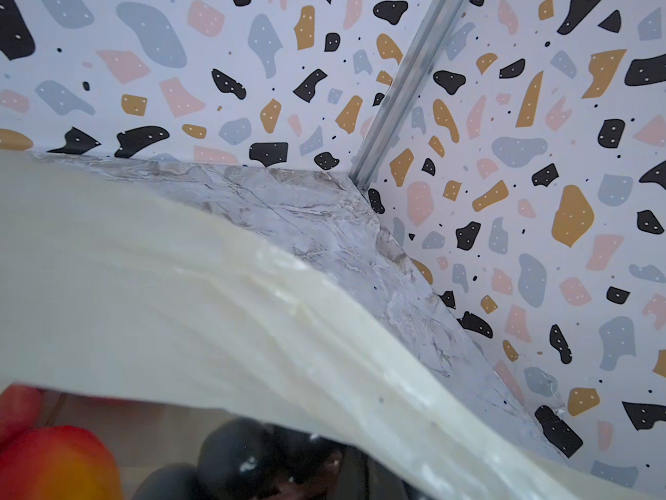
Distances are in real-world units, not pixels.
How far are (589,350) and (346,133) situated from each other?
42.1 centimetres

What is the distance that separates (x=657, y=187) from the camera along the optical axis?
1.020ft

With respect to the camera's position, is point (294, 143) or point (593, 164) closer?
point (593, 164)

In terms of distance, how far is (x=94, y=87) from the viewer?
0.345m

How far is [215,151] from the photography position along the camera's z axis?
44.6 cm

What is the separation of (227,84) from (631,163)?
1.424 feet

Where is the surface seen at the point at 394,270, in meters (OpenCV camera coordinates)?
(0.078, 0.025, 0.428)

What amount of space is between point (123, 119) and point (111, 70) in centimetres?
4.6

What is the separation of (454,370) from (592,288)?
17.8cm

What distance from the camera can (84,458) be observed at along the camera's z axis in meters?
0.160

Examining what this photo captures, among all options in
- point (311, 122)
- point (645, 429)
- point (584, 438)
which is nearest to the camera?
point (645, 429)

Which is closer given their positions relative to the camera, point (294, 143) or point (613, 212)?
point (613, 212)

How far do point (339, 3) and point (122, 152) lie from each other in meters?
0.283

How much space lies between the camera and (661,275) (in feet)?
1.022

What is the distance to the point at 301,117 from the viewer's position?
481mm

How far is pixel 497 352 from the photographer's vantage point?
438 millimetres

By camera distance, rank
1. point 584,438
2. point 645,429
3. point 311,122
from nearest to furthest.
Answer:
point 645,429
point 584,438
point 311,122

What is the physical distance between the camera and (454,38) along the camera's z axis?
1.453ft

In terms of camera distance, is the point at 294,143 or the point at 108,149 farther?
the point at 294,143

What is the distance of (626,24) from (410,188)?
287 mm

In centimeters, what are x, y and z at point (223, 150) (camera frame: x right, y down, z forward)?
(-13.6, -11.6, 45.3)

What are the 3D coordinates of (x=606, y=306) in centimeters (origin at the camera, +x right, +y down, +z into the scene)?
(29.6, 5.7, 34.7)

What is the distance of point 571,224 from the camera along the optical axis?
14.44 inches
